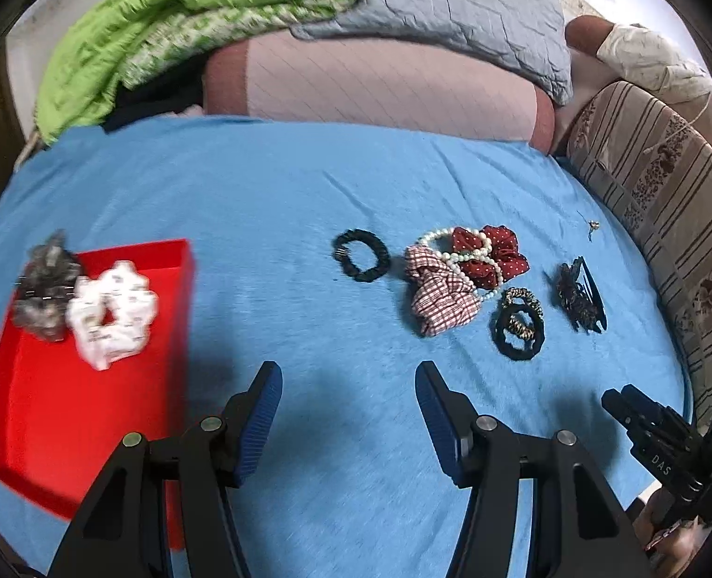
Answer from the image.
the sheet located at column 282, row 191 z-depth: 31.0 cm
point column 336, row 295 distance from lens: 24.2 cm
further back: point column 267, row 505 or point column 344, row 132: Point column 344, row 132
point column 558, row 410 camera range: 20.3 cm
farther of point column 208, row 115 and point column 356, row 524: Point column 208, row 115
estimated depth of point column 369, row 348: 21.9 cm
